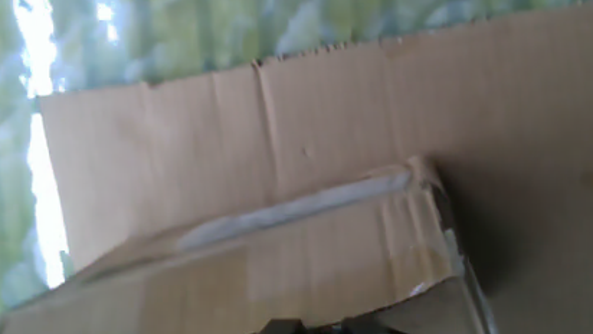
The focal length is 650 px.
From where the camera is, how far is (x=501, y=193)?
0.376 metres

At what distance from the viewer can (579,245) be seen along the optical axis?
0.371 metres

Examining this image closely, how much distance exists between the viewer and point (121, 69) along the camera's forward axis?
41.8 centimetres

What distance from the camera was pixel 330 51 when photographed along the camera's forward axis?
0.387 meters

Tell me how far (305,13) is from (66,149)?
0.575 ft

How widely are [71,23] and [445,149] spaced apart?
0.813 feet

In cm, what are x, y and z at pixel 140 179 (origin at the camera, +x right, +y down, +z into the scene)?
(-9.8, 0.8, 41.7)

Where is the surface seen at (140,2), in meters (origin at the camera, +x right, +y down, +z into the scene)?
(-0.097, -0.103, 0.410)

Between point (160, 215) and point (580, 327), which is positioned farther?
point (160, 215)

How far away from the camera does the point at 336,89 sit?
0.387 m

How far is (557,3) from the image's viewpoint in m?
0.362

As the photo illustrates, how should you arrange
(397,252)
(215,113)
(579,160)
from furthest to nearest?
(215,113)
(579,160)
(397,252)

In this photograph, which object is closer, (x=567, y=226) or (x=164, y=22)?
(x=567, y=226)

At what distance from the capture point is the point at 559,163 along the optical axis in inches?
14.47

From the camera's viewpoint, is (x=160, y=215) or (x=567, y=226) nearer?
(x=567, y=226)

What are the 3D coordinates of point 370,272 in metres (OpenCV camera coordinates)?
(0.028, 0.041, 0.249)

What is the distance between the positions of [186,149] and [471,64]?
181 mm

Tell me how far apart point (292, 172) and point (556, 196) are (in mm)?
156

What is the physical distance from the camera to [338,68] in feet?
1.266

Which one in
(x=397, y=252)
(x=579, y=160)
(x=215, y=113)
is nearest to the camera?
(x=397, y=252)

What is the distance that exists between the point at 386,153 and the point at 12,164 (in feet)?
0.809

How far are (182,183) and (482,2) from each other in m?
0.213

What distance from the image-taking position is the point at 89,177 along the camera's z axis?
0.424 meters
